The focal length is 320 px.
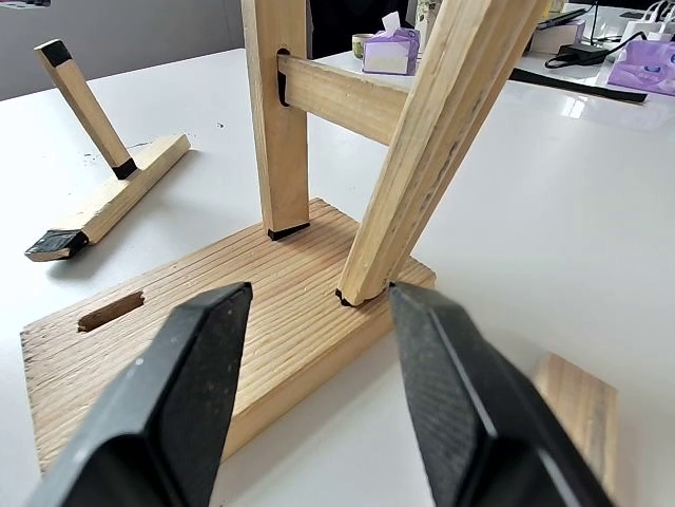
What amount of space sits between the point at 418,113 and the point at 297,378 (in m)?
0.13

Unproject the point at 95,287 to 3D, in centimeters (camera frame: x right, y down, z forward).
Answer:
(-17.8, 1.2, 24.1)

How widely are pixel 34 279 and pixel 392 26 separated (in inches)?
28.40

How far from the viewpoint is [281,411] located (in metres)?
0.16

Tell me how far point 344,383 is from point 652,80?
2.394 feet

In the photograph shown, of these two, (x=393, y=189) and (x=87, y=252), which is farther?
(x=87, y=252)

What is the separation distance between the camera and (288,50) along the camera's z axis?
0.18m

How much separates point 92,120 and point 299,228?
21.4 centimetres

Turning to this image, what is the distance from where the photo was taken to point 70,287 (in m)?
0.24

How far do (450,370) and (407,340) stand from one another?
0.03 metres

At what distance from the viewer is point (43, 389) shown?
15.6 centimetres

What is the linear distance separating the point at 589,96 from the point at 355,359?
0.61 meters

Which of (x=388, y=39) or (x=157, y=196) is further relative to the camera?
(x=388, y=39)

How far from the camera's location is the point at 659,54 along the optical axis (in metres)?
0.50

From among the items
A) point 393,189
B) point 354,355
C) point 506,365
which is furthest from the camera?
point 354,355

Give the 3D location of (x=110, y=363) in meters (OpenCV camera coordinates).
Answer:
(-0.115, 0.048, 0.167)

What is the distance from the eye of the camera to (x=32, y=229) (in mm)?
294

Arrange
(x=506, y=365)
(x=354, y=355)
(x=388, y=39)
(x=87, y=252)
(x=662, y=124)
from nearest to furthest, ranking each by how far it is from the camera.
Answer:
(x=506, y=365) → (x=354, y=355) → (x=87, y=252) → (x=662, y=124) → (x=388, y=39)

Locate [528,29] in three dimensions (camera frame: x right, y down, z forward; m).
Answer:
(0.063, -0.078, 0.102)

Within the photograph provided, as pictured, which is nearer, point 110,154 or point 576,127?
point 110,154

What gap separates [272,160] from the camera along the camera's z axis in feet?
0.69

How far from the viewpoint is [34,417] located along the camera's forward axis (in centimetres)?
14.7

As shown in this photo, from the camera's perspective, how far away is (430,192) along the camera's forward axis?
145mm
